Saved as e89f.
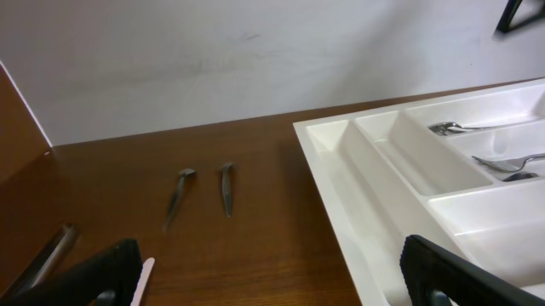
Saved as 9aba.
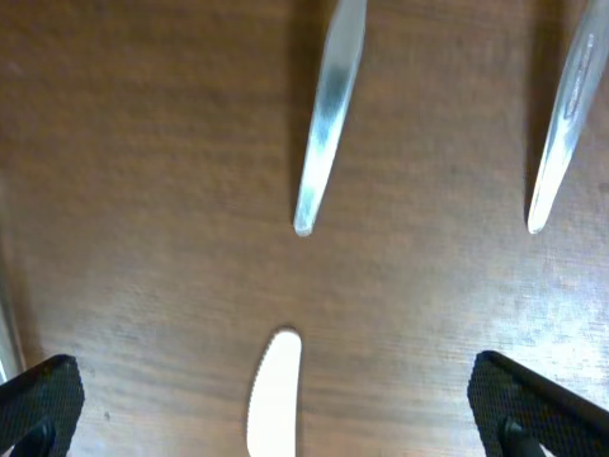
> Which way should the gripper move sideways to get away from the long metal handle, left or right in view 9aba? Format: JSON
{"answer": "left"}
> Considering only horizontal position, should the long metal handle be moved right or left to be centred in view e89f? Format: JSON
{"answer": "right"}
